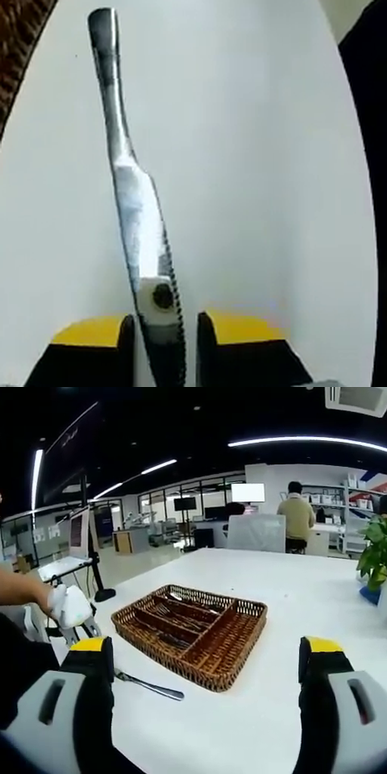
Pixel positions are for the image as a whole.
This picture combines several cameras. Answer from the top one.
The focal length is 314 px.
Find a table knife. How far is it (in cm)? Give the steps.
Pixel: (134, 196)
Opposite edges: (118, 213), (159, 205)
Apparent span = √((159 - 118)² + (213 - 205)²) = 42 px
True span ≈ 1.8 cm
Depth = focal length × true span / apparent span = 314 × 1.8 / 42 = 13.5 cm
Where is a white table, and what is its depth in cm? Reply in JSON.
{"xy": [244, 85], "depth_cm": 15.9}
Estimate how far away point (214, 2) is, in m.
0.185
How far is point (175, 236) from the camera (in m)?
0.132
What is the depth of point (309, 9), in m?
0.183
